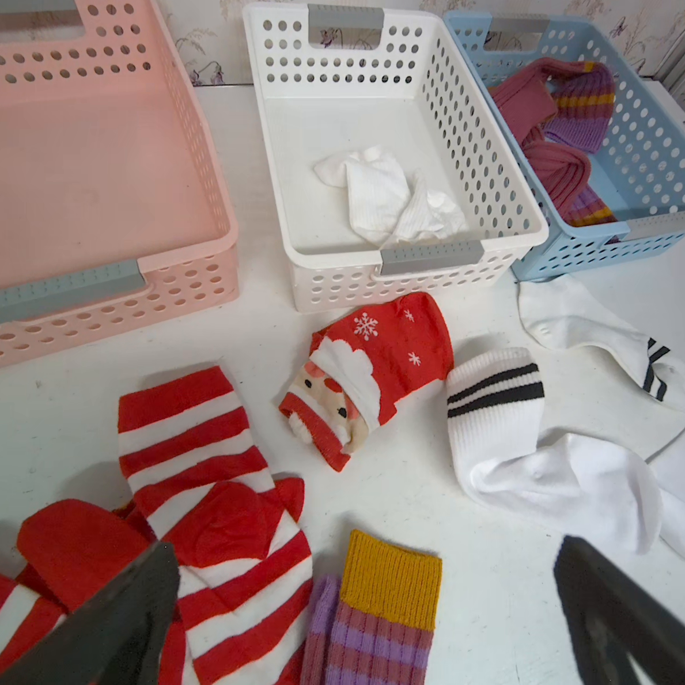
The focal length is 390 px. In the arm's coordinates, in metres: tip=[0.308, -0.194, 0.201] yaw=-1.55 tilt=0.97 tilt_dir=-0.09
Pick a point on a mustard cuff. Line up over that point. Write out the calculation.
Mustard cuff: pixel (380, 610)
Spot straight below the gripper: (324, 562)
Offset right in the image ≈ 0.033 m
Offset up in the image ≈ -0.025 m
Image right, in the arm's axes = (cos(yaw), sin(yaw)) = (cos(-1.55), sin(-1.55)) = (0.021, -1.000)
Image up, in the arm's axes = (-sin(yaw), cos(yaw)) = (1.000, 0.021)
Move = offset right × image right + offset up × image up = 0.033 × (0.021, -1.000) + (-0.025) × (1.000, 0.021) = (-0.024, -0.034) m
Goal = tip + move = (0.308, -0.194) + (-0.024, -0.034) = (0.284, -0.228) m
Length of the move = √((-0.024)² + (-0.034)²) = 0.042 m
Already lined up (within 0.02 m)? 0.042 ≥ 0.02, so no
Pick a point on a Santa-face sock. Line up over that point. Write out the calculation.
Santa-face sock: pixel (373, 370)
Spot straight below the gripper: (324, 562)
Offset right in the image ≈ 0.029 m
Offset up in the image ≈ 0.121 m
Image right, in the arm's axes = (cos(yaw), sin(yaw)) = (cos(-1.55), sin(-1.55)) = (0.021, -1.000)
Image up, in the arm's axes = (-sin(yaw), cos(yaw)) = (1.000, 0.021)
Move = offset right × image right + offset up × image up = 0.029 × (0.021, -1.000) + 0.121 × (1.000, 0.021) = (0.122, -0.026) m
Goal = tip + move = (0.308, -0.194) + (0.122, -0.026) = (0.430, -0.220) m
Length of the move = √(0.122² + (-0.026)²) = 0.125 m
Already lined up (within 0.02 m)? 0.125 ≥ 0.02, so no
